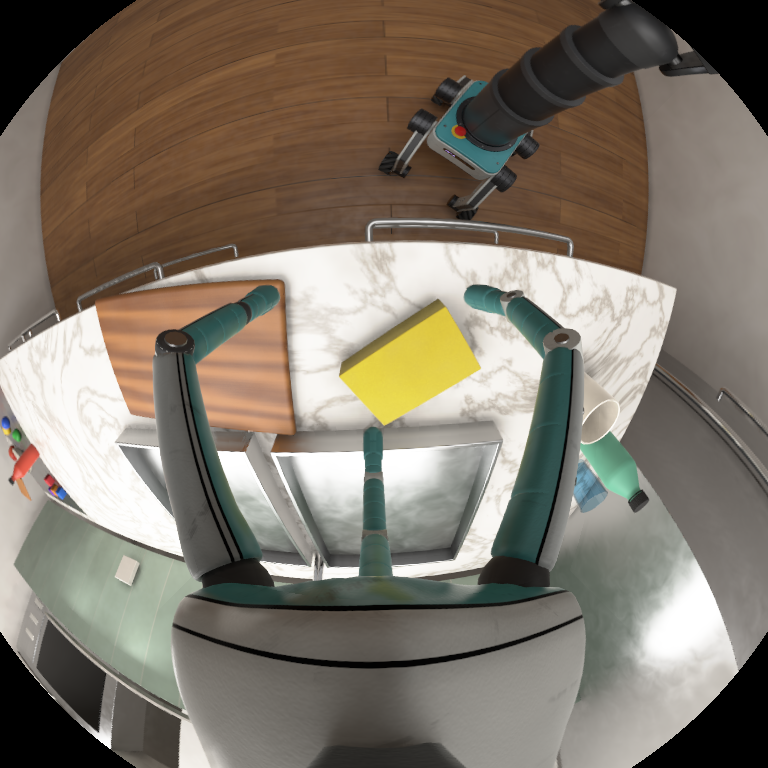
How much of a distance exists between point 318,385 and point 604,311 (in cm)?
42.8

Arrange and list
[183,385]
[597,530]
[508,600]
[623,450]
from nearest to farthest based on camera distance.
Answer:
[508,600], [183,385], [623,450], [597,530]

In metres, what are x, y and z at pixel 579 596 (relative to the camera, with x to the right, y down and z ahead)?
(0.575, 0.625, 0.488)

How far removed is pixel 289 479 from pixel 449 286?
1.182 feet

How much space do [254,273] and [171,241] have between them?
4.086ft

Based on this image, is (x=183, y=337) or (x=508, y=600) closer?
(x=508, y=600)

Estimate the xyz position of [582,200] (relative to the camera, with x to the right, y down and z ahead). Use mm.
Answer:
(990, -916, 901)

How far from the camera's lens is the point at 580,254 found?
1.055 metres

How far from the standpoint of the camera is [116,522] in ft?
2.151

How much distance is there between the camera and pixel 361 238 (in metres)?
1.035

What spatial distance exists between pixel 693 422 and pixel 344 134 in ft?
5.408

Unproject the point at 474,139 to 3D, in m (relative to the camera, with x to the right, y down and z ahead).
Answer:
(0.254, -0.686, 0.526)

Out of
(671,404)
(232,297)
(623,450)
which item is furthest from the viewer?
(671,404)

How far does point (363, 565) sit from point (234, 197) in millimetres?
1344

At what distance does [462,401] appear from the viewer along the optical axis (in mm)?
376

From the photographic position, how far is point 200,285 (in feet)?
0.847

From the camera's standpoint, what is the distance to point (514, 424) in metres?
0.406

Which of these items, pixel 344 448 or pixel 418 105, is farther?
pixel 418 105

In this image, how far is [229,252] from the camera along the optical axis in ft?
3.315

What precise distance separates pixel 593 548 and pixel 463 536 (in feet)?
1.349

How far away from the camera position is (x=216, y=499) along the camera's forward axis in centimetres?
4.6

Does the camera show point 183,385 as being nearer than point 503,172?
Yes

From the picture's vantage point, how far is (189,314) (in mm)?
272
